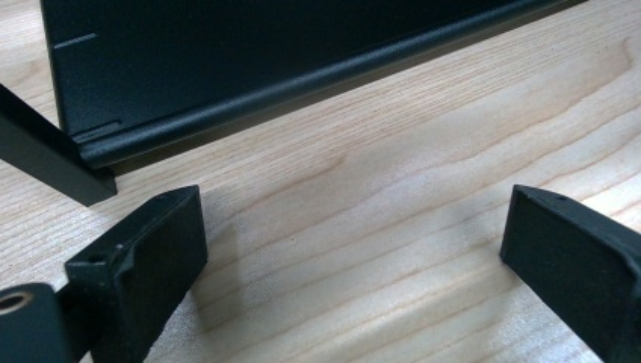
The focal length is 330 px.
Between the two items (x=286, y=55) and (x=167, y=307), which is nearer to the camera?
(x=167, y=307)

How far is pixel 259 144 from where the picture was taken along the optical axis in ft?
0.483

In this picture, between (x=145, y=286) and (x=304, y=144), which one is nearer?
(x=145, y=286)

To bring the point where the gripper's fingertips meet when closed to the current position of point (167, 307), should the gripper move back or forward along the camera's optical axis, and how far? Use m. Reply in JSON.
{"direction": "back", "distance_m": 0.036}

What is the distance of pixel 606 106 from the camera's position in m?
0.154

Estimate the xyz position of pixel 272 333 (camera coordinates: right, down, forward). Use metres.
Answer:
(-0.016, 0.052, 0.112)

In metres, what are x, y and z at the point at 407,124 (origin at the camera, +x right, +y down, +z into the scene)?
(0.040, -0.026, 0.151)

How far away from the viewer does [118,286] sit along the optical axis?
6.1cm

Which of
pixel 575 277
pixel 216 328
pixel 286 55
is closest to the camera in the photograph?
pixel 575 277

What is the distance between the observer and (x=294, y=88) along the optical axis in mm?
149

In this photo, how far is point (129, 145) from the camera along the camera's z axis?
13.1 cm

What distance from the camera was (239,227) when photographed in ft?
0.425

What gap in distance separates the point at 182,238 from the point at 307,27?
127 mm

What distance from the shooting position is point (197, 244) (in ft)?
0.308

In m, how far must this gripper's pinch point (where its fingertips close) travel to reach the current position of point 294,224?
0.027

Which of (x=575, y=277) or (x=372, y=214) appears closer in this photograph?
(x=575, y=277)

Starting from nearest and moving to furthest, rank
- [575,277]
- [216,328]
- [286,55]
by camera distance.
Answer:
1. [575,277]
2. [216,328]
3. [286,55]

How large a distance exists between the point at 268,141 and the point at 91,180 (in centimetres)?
7.0

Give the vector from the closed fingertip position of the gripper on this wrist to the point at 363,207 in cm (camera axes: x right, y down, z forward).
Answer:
(0.8, 0.3, 1.9)

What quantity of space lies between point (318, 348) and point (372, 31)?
145 mm

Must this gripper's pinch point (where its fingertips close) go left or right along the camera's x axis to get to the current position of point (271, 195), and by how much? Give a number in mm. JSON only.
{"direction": "left", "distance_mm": 30}

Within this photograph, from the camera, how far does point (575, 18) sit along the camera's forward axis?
182 mm

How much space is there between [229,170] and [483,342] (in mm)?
116

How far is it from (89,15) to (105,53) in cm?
3.3

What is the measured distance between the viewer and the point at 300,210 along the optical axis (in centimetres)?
13.2

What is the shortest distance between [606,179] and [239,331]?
159 mm

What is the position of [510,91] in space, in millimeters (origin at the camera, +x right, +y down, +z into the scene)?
(93, -44, 159)
